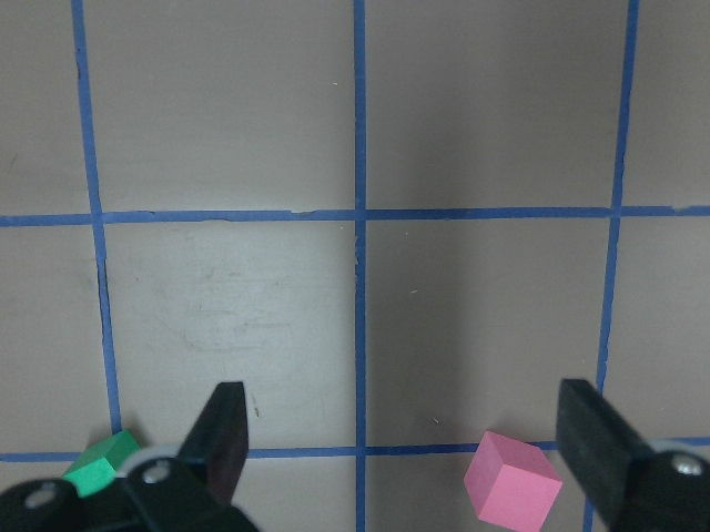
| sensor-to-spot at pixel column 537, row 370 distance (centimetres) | 51.3 |
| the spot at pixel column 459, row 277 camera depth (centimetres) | 49.3 |
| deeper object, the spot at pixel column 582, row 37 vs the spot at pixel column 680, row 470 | spot at pixel column 582, row 37 |
